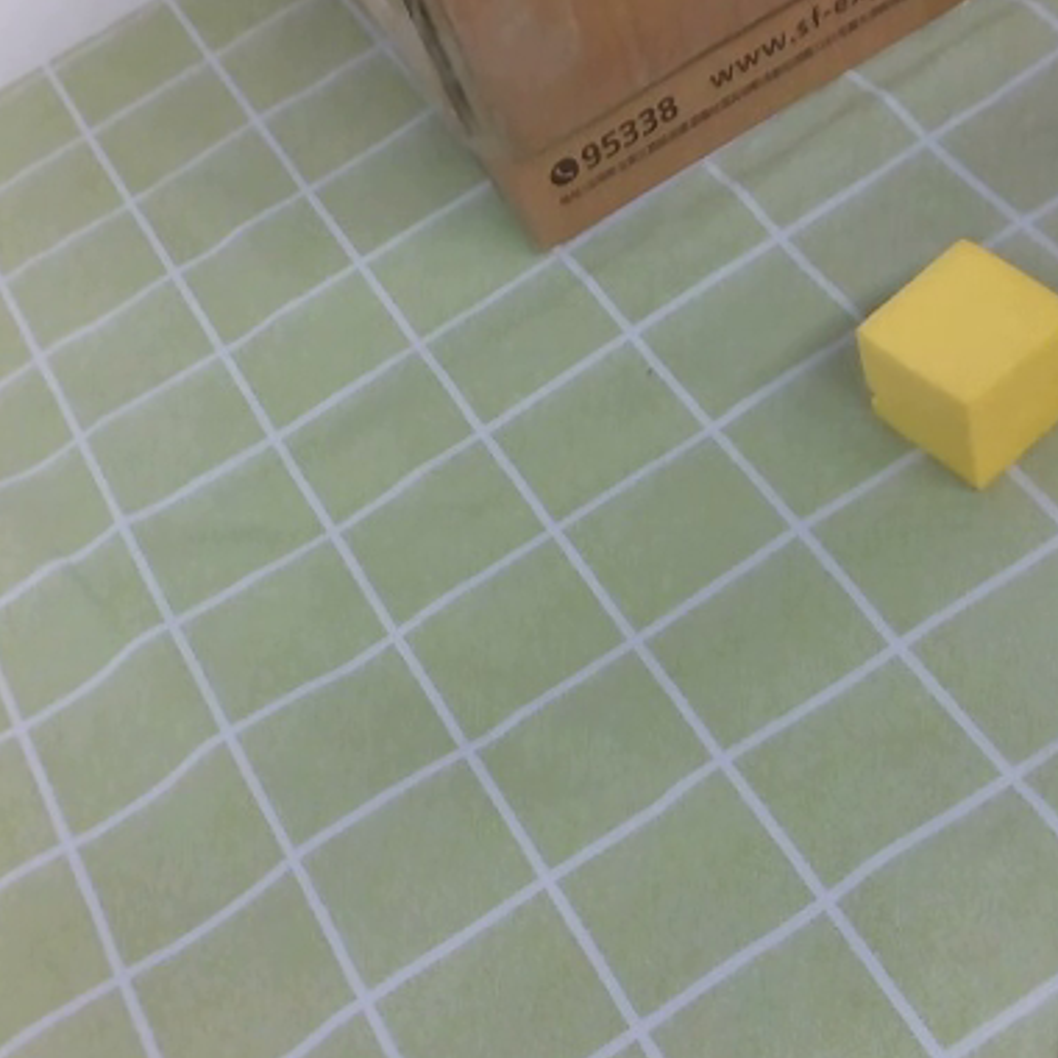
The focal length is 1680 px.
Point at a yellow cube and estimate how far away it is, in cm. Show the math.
Position in the image: (973, 352)
Opposite edges: (897, 430), (1052, 290)
Span in the image = sqrt((1052 - 897)^2 + (430 - 290)^2) = 209 px
True span: about 4.9 cm
Depth = focal length * true span / span in the image = 1680 * 4.9 / 209 = 39.4 cm
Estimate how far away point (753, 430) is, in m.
0.431
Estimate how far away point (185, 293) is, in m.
0.515
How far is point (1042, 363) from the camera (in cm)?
38.3
